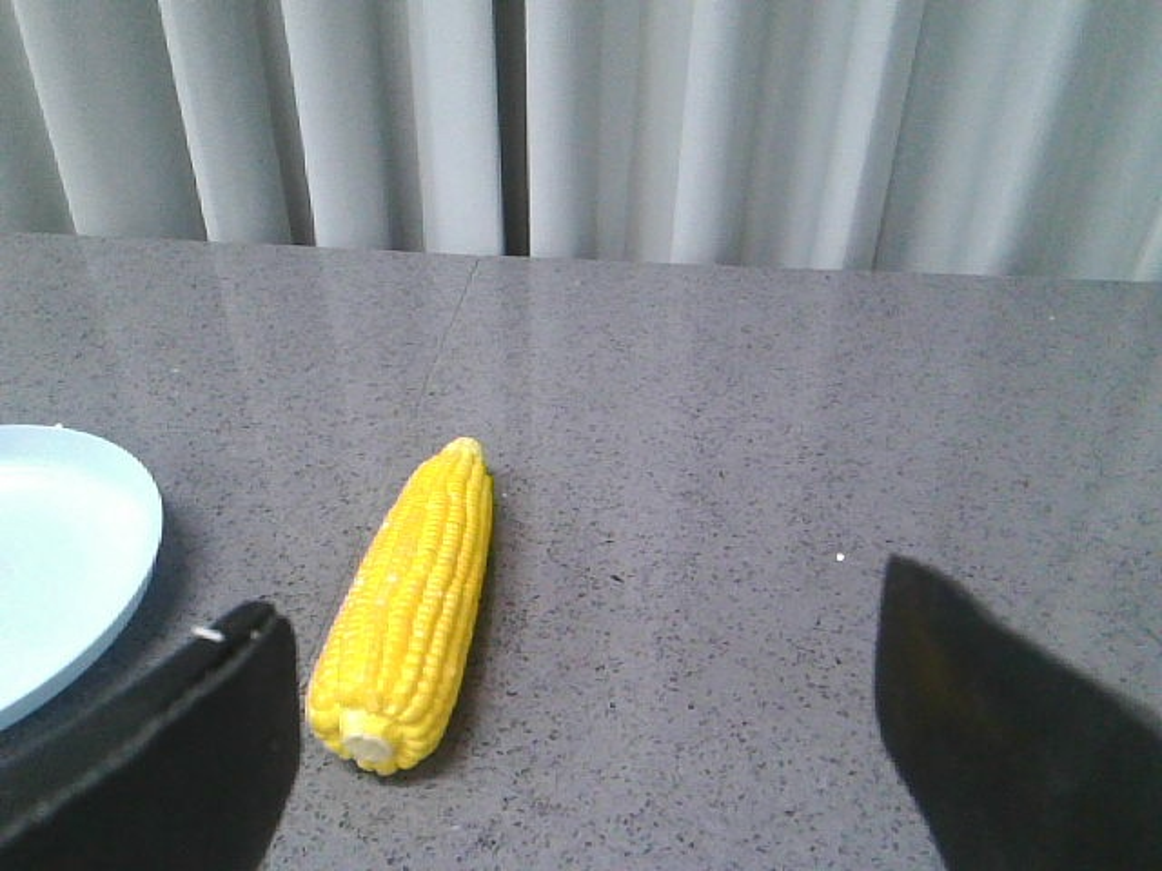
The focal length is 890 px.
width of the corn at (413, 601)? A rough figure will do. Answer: Roughly 2 in.
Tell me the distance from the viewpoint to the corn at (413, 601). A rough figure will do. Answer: The camera is 13 in from the corn at (413, 601).
